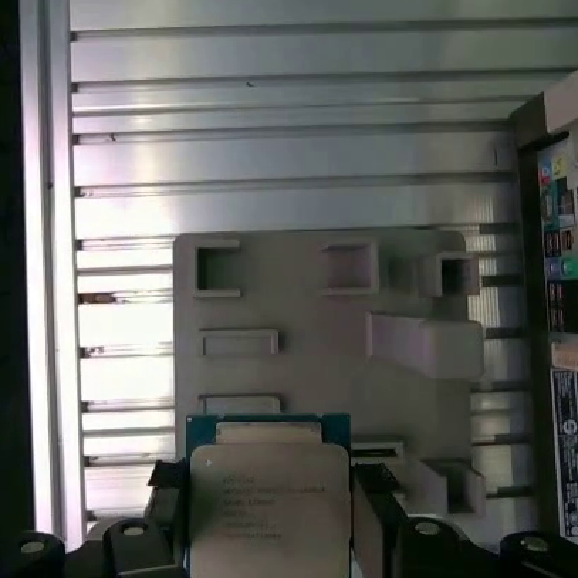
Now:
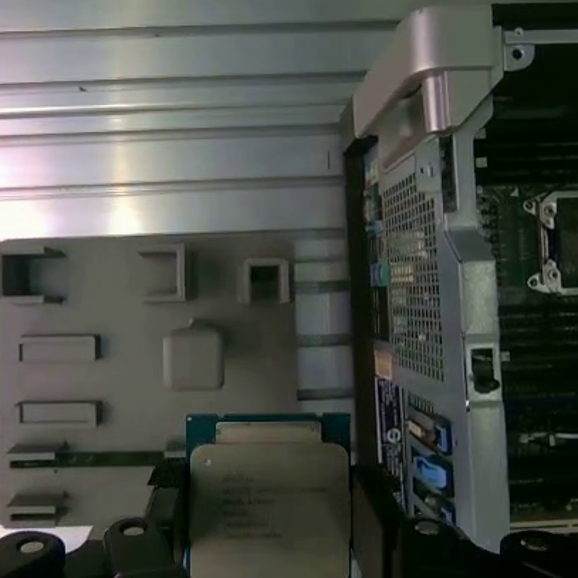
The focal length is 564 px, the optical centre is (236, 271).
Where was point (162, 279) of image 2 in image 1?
[340, 272]
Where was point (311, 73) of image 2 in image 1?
[476, 70]
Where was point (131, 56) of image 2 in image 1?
[299, 52]
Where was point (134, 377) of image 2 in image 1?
[310, 370]
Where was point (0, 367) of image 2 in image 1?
[179, 360]
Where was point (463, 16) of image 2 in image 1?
out of view
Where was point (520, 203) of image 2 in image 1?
out of view
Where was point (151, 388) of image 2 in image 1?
[327, 381]
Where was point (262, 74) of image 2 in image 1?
[428, 71]
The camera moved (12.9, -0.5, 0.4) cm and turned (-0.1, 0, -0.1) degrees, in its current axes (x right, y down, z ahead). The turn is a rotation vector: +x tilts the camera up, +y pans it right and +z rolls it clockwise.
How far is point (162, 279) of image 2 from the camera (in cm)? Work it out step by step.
In image 1: (340, 272)
Lens distortion: small
Corrected for the turn = (340, 272) rotated by (0.1, 0, 0.1) degrees = (340, 271)
Shift in x = 340 - 162 = 178 px
Pixels from centre = 340 - 236 = 104 px
Depth = (focal length × move right - pixels from centre × move ahead) / shift = (564 × 12.9 - 104 × 0.4) / 178 = (7275.6 - 41.6) / 178 = 7234 / 178 = 40.6 cm
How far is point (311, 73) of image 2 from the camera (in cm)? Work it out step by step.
In image 1: (476, 70)
Lens distortion: small
Corrected for the turn = (476, 70) rotated by (0.1, 0, 0.1) degrees = (477, 69)
Shift in x = 477 - 311 = 166 px
Pixels from centre = 477 - 236 = 241 px
Depth = (focal length × move right - pixels from centre × move ahead) / shift = (564 × 12.9 - 241 × 0.4) / 166 = (7275.6 - 96.4) / 166 = 7179.2 / 166 = 43.2 cm
